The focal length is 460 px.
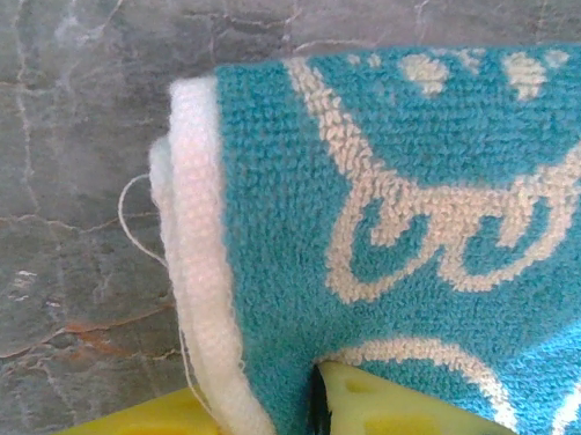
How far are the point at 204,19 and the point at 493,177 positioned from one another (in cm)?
5.6

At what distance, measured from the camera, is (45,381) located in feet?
0.287

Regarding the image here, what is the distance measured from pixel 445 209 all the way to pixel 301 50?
3.7 centimetres

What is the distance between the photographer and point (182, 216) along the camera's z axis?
68 millimetres

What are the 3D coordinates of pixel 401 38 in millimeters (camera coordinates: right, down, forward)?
(19, -32, 81)

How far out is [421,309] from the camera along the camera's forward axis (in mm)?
84

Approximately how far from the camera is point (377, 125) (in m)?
0.074

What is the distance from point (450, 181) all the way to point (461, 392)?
0.043 metres

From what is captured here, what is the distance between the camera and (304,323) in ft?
0.255

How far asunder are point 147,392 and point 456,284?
0.213 feet

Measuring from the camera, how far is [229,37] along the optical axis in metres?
0.076

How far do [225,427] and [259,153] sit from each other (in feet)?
0.140

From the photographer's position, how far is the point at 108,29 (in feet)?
0.237

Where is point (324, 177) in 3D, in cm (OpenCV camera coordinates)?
(0.5, -0.6, 7.3)

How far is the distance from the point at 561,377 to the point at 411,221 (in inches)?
1.94

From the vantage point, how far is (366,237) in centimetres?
7.8

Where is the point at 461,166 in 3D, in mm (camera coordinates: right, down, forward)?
(29, -9, 78)

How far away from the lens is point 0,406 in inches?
3.44
